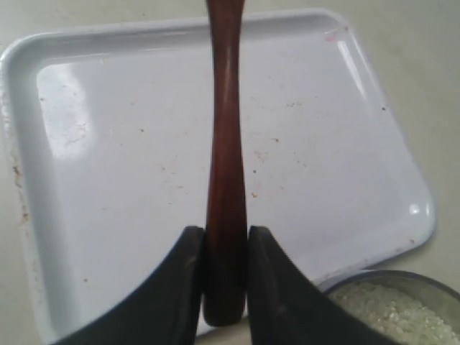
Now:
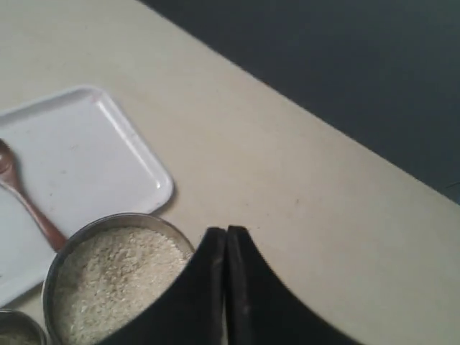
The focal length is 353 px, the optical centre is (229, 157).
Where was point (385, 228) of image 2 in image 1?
out of view
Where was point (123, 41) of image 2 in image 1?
out of view
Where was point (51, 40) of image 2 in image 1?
out of view
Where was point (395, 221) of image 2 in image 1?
out of view
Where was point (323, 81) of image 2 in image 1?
out of view
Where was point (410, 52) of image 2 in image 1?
out of view
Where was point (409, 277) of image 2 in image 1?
out of view
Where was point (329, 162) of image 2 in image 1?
out of view
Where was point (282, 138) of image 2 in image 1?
out of view
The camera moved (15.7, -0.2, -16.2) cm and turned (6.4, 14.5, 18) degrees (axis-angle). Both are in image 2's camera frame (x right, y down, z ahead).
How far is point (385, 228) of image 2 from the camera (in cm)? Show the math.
In image 1: out of view, so can't triangulate
Depth ≈ 54.8 cm
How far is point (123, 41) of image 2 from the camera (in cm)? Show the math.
In image 1: out of view, so can't triangulate
Depth ≈ 55.4 cm
